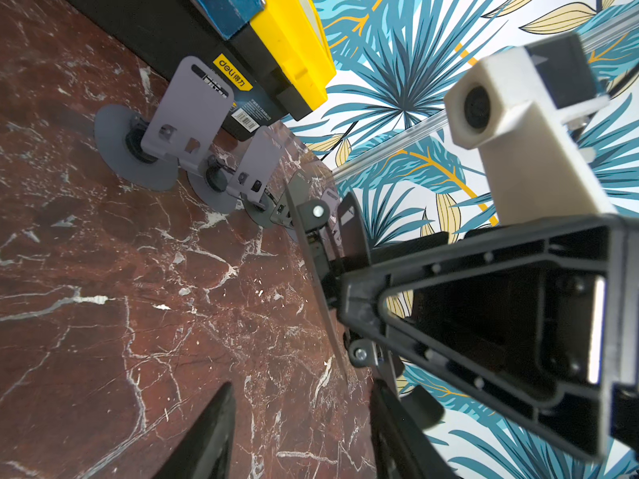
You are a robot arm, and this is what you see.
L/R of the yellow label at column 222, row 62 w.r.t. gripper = Left.
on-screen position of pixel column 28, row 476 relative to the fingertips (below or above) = Below.
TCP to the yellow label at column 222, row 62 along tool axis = 31 centimetres.
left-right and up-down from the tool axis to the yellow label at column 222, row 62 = 10 centimetres to the left, 12 centimetres up.
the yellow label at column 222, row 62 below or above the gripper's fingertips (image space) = Above.
